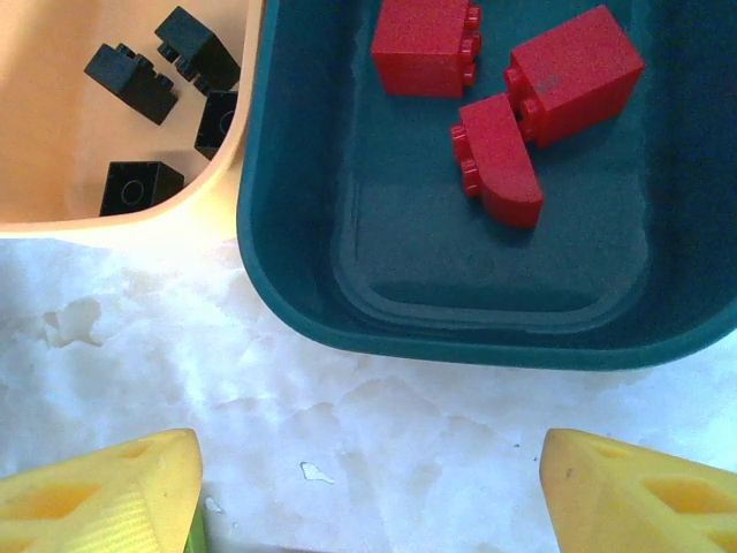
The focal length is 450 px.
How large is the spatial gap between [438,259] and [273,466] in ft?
0.39

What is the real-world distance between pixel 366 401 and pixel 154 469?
132 millimetres

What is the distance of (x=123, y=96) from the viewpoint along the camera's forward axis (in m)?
0.23

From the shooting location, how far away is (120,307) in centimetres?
24.4

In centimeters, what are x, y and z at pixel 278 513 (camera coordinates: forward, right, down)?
(20.0, -4.0, 10.3)

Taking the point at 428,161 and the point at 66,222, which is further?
the point at 428,161

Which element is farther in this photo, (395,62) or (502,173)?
(395,62)

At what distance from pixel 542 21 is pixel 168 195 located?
20.0cm

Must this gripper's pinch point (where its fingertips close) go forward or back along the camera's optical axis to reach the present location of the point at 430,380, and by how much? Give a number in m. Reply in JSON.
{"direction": "forward", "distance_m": 0.102}

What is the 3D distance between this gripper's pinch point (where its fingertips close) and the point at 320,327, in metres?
0.06

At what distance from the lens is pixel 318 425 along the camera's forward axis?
0.20 m

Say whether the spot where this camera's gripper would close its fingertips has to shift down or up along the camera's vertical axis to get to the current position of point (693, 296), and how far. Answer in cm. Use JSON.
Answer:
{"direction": "up", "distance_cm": 3.1}

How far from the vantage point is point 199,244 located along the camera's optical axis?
0.782 ft

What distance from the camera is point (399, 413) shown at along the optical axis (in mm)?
196

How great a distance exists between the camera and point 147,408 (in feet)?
0.74

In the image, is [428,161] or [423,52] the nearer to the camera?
[423,52]

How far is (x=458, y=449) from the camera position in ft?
0.61

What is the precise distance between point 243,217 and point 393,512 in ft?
0.44

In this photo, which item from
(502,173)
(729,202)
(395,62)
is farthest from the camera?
(395,62)

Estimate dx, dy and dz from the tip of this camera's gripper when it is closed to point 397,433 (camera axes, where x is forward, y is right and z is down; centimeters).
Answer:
(10.1, 1.2, 3.0)

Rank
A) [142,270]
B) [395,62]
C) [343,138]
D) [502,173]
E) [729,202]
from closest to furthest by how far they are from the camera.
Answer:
[729,202] < [502,173] < [395,62] < [343,138] < [142,270]

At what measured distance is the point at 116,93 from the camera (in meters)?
0.23

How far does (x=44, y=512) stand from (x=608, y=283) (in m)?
0.19

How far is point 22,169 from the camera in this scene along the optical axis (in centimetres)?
23.7

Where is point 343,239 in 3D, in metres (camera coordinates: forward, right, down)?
(0.213, -0.012, -0.020)

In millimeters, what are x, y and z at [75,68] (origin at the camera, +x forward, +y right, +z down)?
(269, -176, -128)

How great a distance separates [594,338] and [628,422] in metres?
0.04
